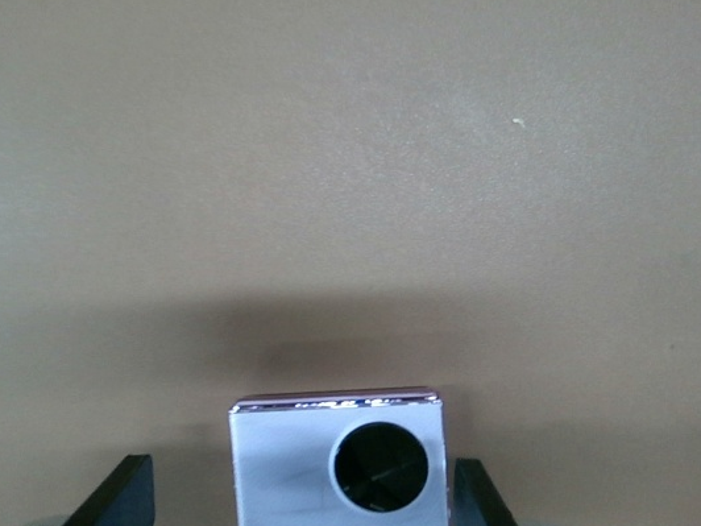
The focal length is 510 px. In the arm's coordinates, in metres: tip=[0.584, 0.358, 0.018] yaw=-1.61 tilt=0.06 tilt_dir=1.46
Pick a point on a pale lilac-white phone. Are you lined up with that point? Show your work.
Pale lilac-white phone: pixel (294, 495)
Where the gripper would land: (307, 462)
Error right in the picture ≈ -0.005 m
Error up in the picture ≈ -0.011 m
Picture right, in the arm's axes = (cos(yaw), sin(yaw)) = (cos(-1.61), sin(-1.61)) = (-0.039, -0.999)
Picture up, in the arm's axes = (-sin(yaw), cos(yaw)) = (0.999, -0.039)
Move = error right × picture right + error up × picture up = -0.005 × (-0.039, -0.999) + (-0.011) × (0.999, -0.039) = (-0.011, 0.005) m
New position = tip + move = (0.584, 0.358) + (-0.011, 0.005) = (0.573, 0.363) m
Length of the move = √((-0.011)² + 0.005²) = 0.012 m
Lined up (within 0.02 m)? 0.012 < 0.02, so yes
